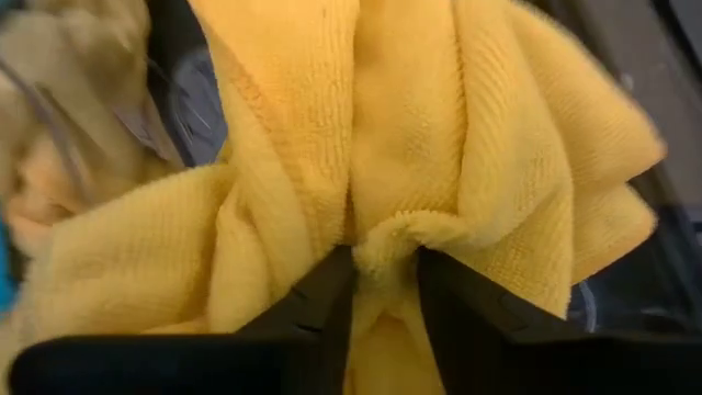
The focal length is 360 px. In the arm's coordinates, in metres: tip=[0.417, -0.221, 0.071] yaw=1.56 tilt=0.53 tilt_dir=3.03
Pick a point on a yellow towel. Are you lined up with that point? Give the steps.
Yellow towel: pixel (417, 143)
Going straight down, the gripper lands at: (388, 260)
Offset right in the picture ≈ 0.004 m
Offset up in the picture ≈ 0.030 m
Picture right, in the arm's axes = (cos(yaw), sin(yaw)) = (cos(1.56), sin(1.56)) = (0.011, 1.000)
Picture up, in the arm's axes = (-sin(yaw), cos(yaw)) = (-1.000, 0.011)
Move = offset right · picture right + offset up · picture up = 0.004 · (0.011, 1.000) + 0.030 · (-1.000, 0.011) = (-0.030, 0.004) m
New position = tip + move = (0.417, -0.221) + (-0.030, 0.004) = (0.387, -0.217) m
Length of the move = √((-0.030)² + 0.004²) = 0.030 m
Lined up (within 0.02 m)? 0.030 ≥ 0.02, so no
